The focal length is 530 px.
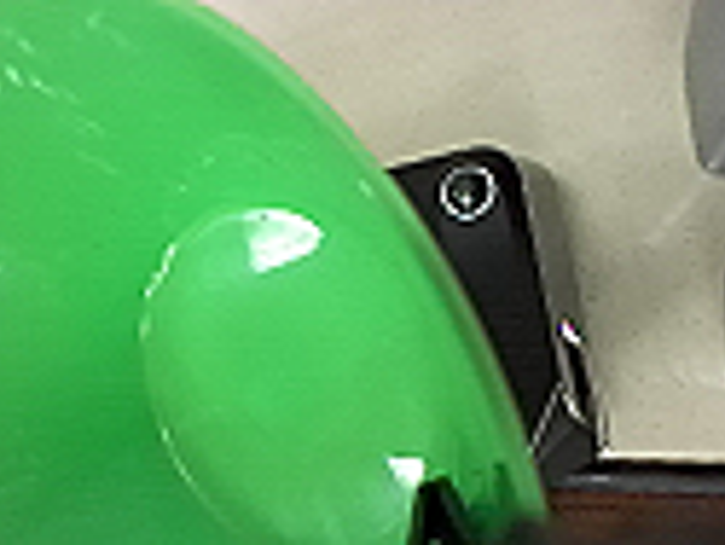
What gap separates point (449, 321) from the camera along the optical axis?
0.352 ft

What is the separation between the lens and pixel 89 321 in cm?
18.6

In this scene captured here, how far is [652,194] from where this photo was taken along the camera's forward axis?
733 mm

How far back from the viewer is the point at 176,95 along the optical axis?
0.16 metres

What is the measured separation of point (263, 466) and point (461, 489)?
0.07 metres

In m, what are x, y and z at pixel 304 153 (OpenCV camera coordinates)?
(-0.016, -0.033, 0.146)

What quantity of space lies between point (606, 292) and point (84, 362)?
711 millimetres

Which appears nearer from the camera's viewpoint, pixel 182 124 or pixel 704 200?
pixel 182 124

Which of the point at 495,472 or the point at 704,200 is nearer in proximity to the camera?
the point at 495,472

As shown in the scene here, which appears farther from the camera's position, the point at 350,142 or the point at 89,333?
the point at 89,333

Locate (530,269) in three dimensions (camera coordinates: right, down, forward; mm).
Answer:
(167, -3, 516)

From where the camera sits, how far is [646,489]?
2.240 ft

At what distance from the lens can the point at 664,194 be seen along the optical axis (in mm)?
727

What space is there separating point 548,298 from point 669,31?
526 mm

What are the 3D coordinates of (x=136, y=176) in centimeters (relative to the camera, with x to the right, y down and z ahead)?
(-7.7, -3.3, 18.1)

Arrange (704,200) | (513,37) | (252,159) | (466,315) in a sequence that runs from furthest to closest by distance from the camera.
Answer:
1. (513,37)
2. (704,200)
3. (252,159)
4. (466,315)

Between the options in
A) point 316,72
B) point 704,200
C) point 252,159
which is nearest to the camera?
point 252,159

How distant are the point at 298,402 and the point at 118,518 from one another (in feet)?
0.24

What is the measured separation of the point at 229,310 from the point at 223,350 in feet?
0.04

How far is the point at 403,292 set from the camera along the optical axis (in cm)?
15.5

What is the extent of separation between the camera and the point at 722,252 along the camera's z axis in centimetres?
68.6

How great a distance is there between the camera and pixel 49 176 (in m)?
0.18

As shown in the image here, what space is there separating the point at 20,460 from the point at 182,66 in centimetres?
13.9
